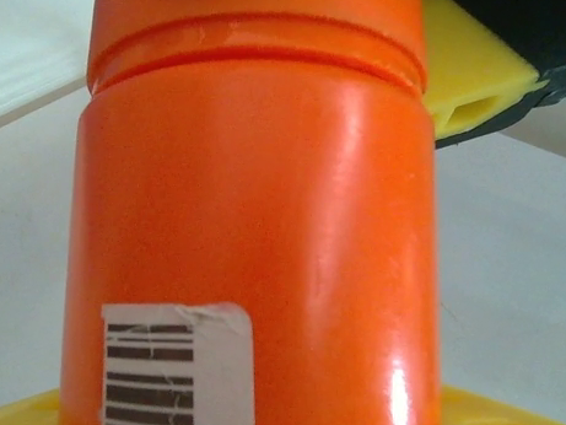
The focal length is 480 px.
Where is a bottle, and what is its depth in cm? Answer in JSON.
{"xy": [248, 235], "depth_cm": 5.2}
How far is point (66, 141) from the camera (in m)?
0.508
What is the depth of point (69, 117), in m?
0.540
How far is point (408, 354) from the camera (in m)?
0.057
